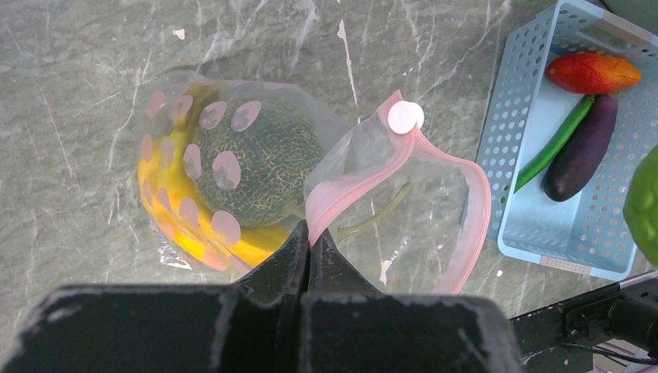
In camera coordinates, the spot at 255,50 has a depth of 15 in.
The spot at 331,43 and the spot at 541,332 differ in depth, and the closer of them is the spot at 331,43.
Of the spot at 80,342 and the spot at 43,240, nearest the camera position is the spot at 80,342.
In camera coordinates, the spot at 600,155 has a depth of 17 in.
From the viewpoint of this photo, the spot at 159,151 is 12 in away.
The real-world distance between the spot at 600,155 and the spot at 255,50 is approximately 18 in.
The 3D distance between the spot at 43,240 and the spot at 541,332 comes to 26 in.
